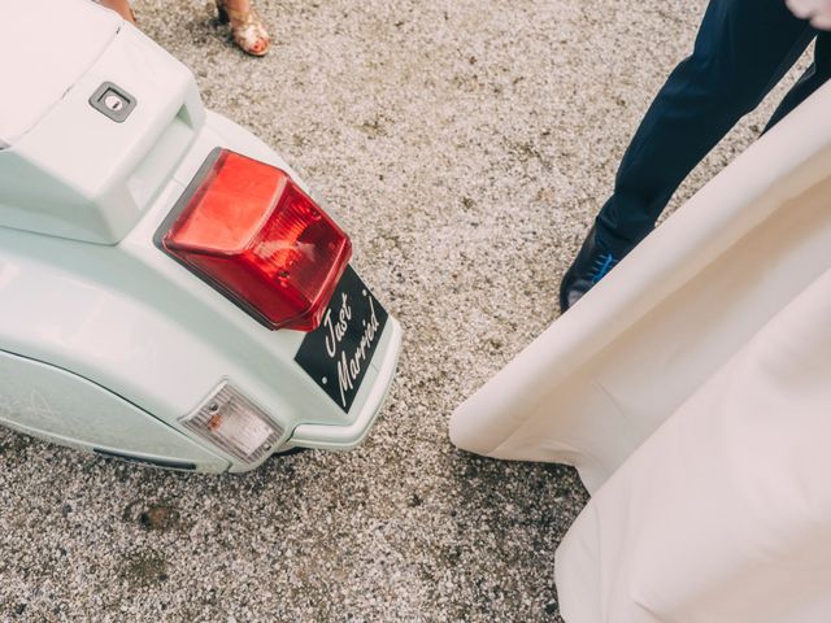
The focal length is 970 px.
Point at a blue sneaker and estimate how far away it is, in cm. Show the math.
Pixel: (586, 271)
Edges: (560, 310), (603, 247)
Size in pixels = √((603 - 560)² + (310 - 247)²) = 76 px
True size ≈ 10.7 cm
Depth = focal length × true size / size in pixels = 970 × 10.7 / 76 = 136.6 cm
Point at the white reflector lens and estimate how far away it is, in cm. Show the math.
Pixel: (234, 425)
Edges: (199, 408), (273, 444)
Size in pixels = √((273 - 199)² + (444 - 408)²) = 82 px
True size ≈ 8.4 cm
Depth = focal length × true size / size in pixels = 970 × 8.4 / 82 = 99.4 cm
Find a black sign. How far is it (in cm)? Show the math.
Pixel: (344, 340)
Edges: (329, 395), (360, 278)
Size in pixels = √((360 - 329)² + (395 - 278)²) = 121 px
True size ≈ 12.9 cm
Depth = focal length × true size / size in pixels = 970 × 12.9 / 121 = 103.4 cm
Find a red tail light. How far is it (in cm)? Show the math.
Pixel: (257, 240)
Edges: (190, 186), (327, 297)
Size in pixels = √((327 - 190)² + (297 - 186)²) = 176 px
True size ≈ 16.5 cm
Depth = focal length × true size / size in pixels = 970 × 16.5 / 176 = 90.9 cm
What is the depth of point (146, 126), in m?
0.871
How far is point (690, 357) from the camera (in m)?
1.023
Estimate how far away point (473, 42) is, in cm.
169.7
